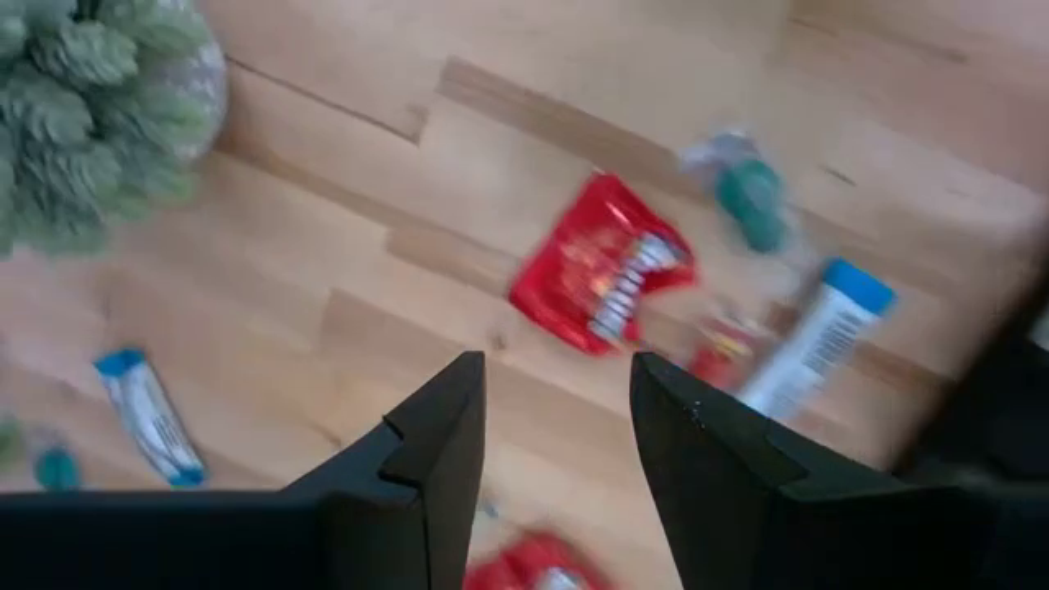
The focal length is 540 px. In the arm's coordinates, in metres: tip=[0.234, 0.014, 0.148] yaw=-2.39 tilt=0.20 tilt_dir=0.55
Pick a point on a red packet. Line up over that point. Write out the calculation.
Red packet: pixel (599, 264)
Going straight down, the gripper lands at: (608, 233)
Offset right in the picture ≈ -0.004 m
Offset up in the picture ≈ -0.014 m
Picture right, in the arm's axes = (cos(yaw), sin(yaw)) = (cos(-2.39), sin(-2.39)) = (-0.731, -0.683)
Picture up, in the arm's axes = (-sin(yaw), cos(yaw)) = (0.683, -0.731)
Move = offset right × picture right + offset up × picture up = -0.004 × (-0.731, -0.683) + (-0.014) × (0.683, -0.731) = (-0.007, 0.013) m
New position = tip + move = (0.234, 0.014) + (-0.007, 0.013) = (0.227, 0.027) m
Distance to move = √((-0.007)² + 0.013²) = 0.015 m
Already lined up (within 0.02 m)? 0.015 < 0.02, so yes
